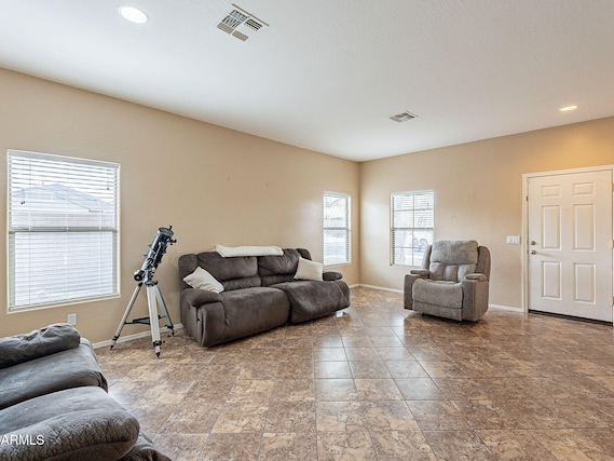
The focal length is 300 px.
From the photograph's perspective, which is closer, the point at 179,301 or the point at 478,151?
the point at 179,301

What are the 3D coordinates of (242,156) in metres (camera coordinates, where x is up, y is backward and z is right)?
(1.11, -4.54, -0.96)

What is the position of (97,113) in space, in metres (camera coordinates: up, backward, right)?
(1.23, -3.26, -2.21)

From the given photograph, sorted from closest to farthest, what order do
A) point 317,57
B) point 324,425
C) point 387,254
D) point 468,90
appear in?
point 324,425 < point 317,57 < point 468,90 < point 387,254

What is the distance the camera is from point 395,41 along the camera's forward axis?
2.32 meters

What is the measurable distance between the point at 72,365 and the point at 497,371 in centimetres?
312

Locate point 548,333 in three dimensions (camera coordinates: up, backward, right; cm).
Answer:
(-122, -357, 288)

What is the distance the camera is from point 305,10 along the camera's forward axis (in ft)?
6.58

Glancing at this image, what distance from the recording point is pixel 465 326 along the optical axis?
12.7 ft

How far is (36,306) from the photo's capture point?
291 centimetres

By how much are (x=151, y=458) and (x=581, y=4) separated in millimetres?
3307

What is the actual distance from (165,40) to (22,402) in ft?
7.96

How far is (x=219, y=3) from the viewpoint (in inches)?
77.5

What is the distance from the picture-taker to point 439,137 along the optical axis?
4766mm

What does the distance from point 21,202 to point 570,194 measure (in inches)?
253

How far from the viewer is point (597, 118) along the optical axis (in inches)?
152

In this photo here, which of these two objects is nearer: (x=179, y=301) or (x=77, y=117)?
(x=77, y=117)

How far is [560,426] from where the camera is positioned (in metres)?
1.88

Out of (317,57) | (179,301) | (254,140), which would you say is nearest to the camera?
(317,57)

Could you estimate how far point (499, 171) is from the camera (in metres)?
4.70

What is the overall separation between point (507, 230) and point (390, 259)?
211 cm

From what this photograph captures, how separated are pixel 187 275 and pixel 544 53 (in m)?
4.08

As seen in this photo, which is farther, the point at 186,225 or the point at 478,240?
the point at 478,240
